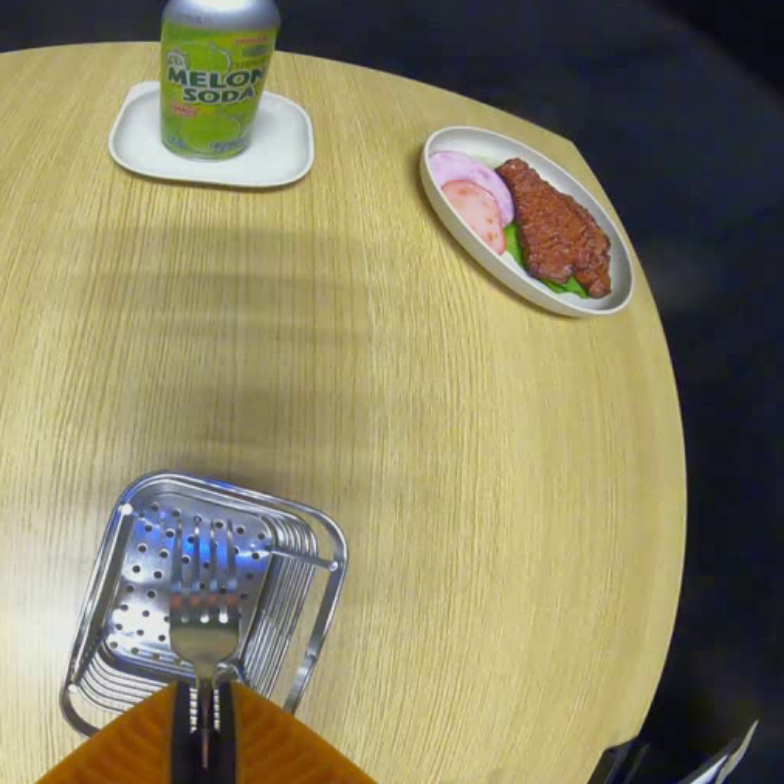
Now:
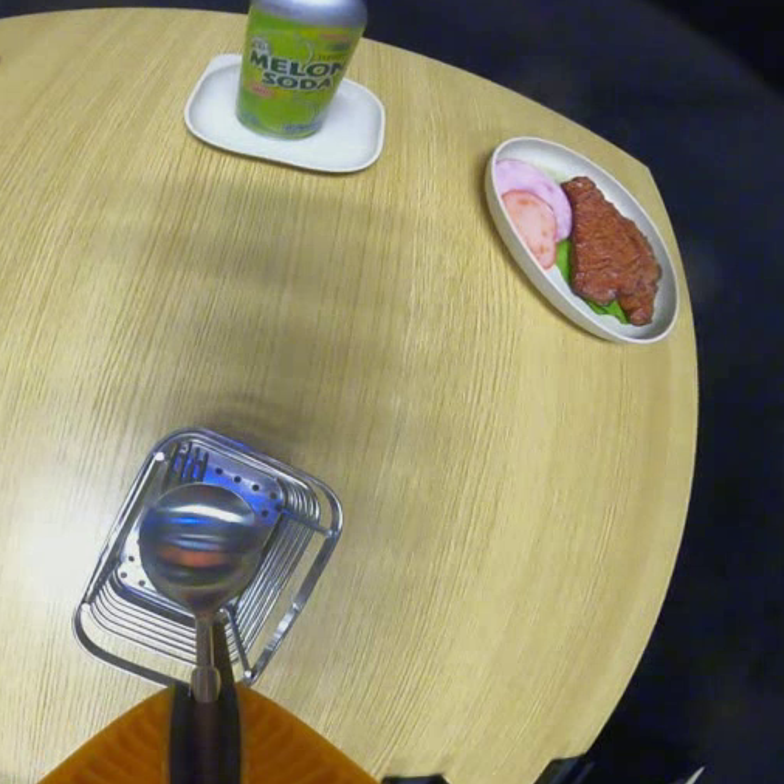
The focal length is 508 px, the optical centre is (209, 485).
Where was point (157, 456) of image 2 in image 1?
[125, 509]
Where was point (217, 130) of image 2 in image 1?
[144, 159]
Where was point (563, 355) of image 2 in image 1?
[533, 339]
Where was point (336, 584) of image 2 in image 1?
[348, 618]
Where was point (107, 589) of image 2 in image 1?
[97, 662]
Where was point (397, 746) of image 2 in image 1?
[441, 770]
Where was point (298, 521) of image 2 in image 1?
[294, 558]
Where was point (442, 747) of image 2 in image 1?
[489, 762]
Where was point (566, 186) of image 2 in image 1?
[500, 170]
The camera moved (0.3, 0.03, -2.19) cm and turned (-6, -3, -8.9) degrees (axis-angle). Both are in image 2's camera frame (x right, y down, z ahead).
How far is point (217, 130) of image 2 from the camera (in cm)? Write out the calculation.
Same point in image 1: (144, 159)
Lens distortion: too large to triangulate
Depth by eye ≈ 25.8 cm
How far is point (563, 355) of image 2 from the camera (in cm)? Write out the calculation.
Same point in image 1: (533, 339)
Lens distortion: too large to triangulate
Depth by eye ≈ 26.8 cm
